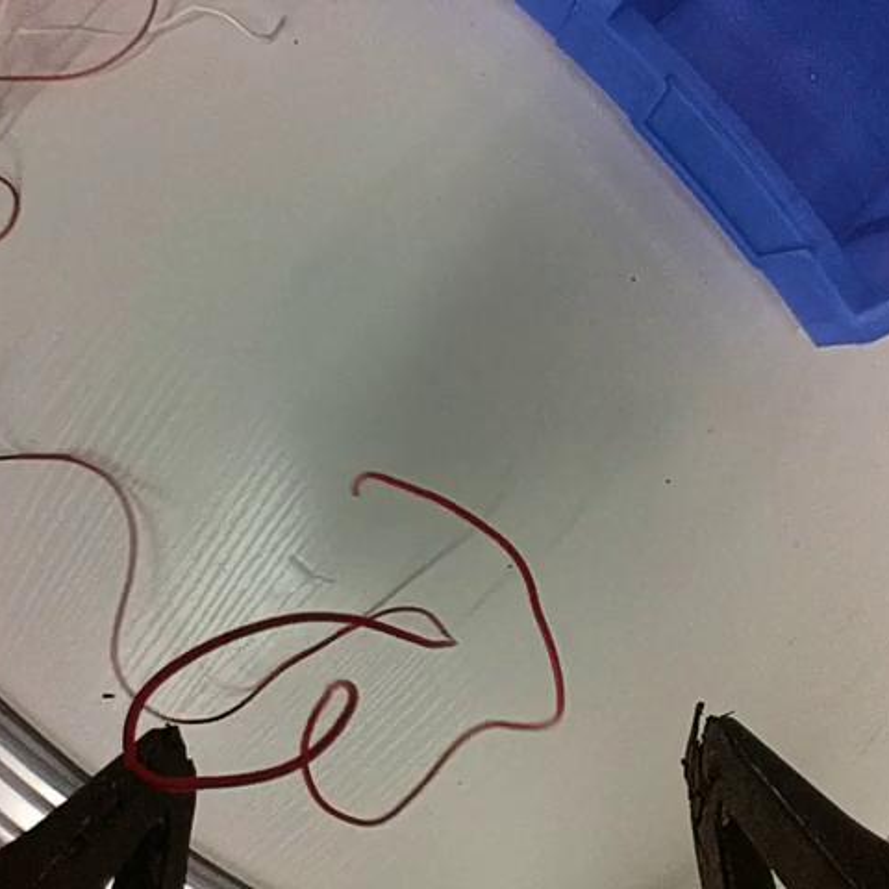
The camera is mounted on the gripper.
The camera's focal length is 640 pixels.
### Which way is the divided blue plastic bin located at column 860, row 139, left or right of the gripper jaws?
Right

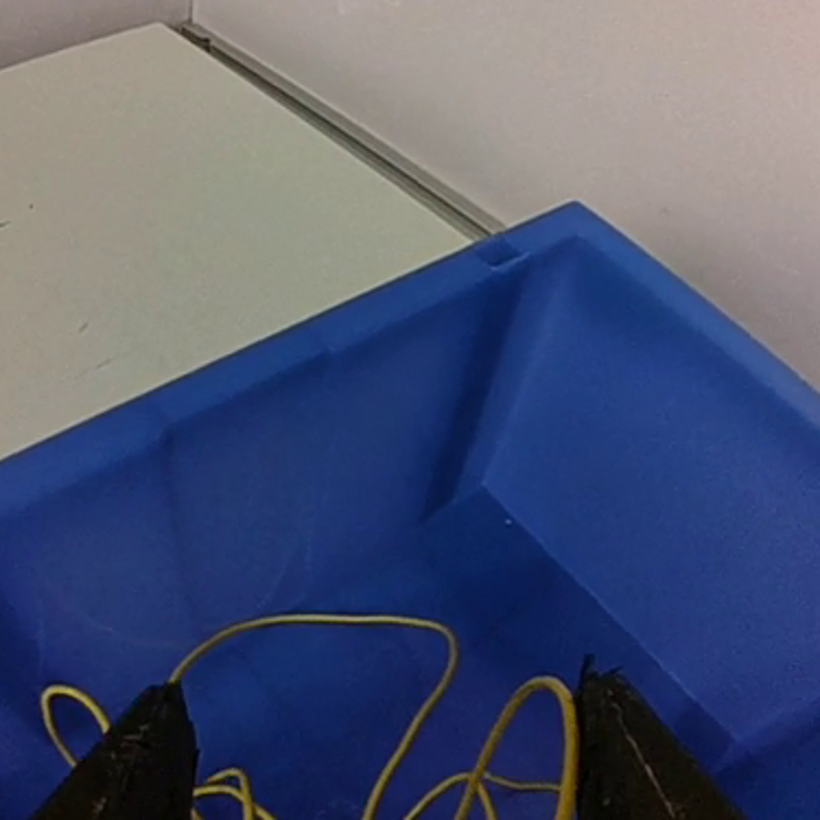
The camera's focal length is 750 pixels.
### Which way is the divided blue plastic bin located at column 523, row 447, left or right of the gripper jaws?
Right

